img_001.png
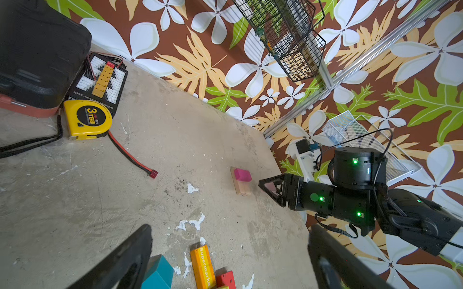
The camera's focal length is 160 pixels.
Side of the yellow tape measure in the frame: left.
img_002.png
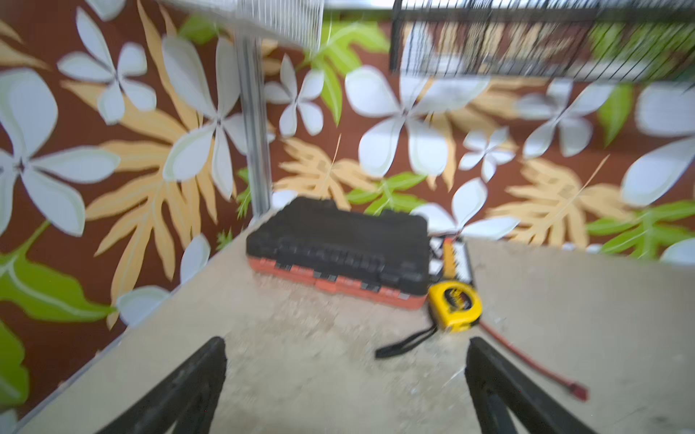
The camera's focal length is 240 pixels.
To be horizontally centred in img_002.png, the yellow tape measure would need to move left.
